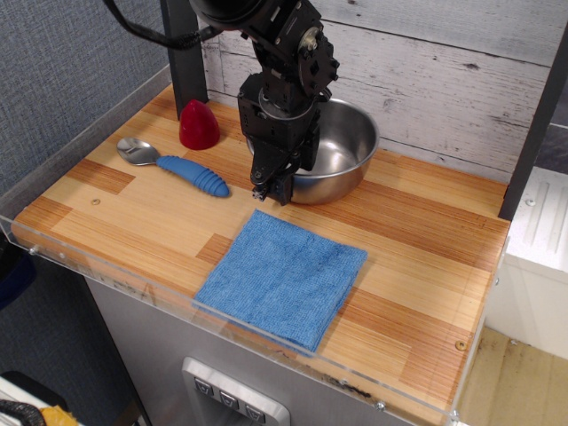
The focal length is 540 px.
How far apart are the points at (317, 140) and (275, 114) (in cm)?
8.6
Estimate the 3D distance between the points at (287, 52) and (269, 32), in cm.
1.8
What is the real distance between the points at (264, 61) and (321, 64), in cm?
3.9
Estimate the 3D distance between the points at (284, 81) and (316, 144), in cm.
11.2
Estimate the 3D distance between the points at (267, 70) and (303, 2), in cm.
6.9
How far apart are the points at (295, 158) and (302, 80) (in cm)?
14.7
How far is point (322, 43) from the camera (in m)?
0.342
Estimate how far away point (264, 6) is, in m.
0.262
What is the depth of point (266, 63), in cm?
36.6
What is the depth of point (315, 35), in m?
0.335
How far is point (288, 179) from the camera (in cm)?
43.6
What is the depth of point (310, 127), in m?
0.455
